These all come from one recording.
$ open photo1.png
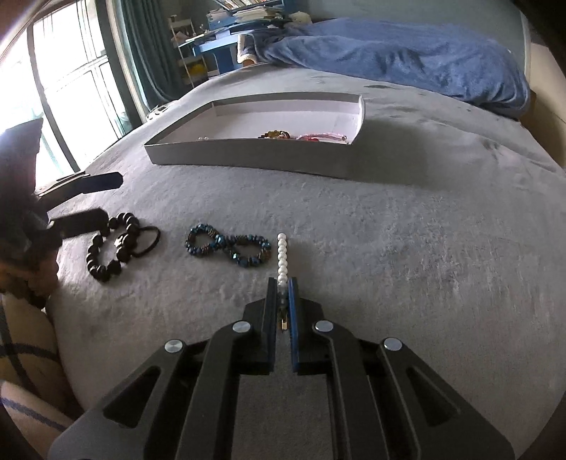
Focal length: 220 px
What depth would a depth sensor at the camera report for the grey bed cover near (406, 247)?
About 0.136 m from the camera.
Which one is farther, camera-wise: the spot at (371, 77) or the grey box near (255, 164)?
Looks like the spot at (371, 77).
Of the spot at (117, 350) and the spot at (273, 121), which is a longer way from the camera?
My answer is the spot at (273, 121).
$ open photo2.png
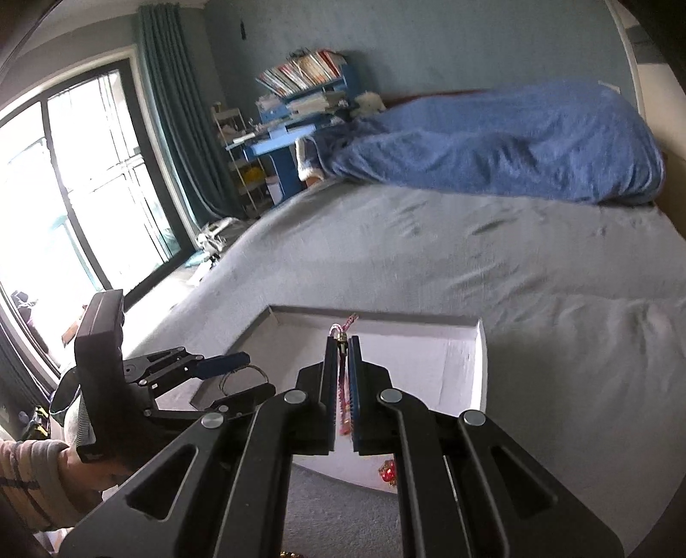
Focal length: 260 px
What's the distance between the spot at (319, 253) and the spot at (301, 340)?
Looks like 0.252 m.
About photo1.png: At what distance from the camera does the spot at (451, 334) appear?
Close to 0.089 m.
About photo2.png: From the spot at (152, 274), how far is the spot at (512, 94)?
Estimated: 2.542 m.
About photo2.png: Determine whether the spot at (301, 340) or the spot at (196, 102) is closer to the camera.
The spot at (301, 340) is in front.
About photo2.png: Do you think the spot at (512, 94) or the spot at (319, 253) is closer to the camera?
The nearer one is the spot at (319, 253).
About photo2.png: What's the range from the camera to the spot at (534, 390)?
The camera is 0.195 m from the spot at (534, 390).
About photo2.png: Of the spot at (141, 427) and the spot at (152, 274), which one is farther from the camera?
The spot at (152, 274), by depth.
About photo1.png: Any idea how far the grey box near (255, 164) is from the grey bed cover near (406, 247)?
0.168 m
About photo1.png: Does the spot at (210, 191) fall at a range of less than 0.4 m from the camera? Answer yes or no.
Yes
